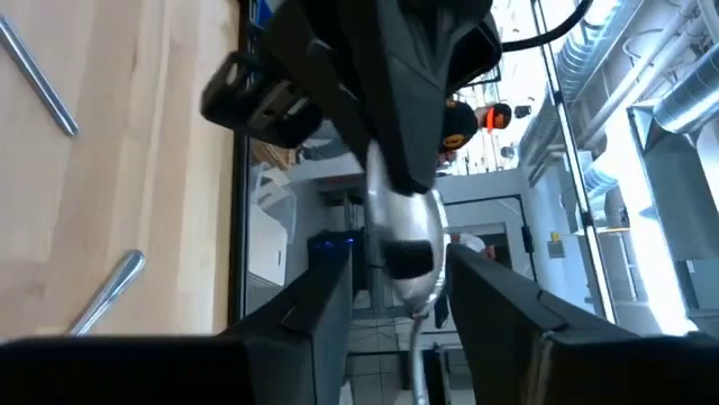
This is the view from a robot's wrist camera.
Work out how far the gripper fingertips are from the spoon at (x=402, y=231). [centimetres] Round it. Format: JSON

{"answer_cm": 1}

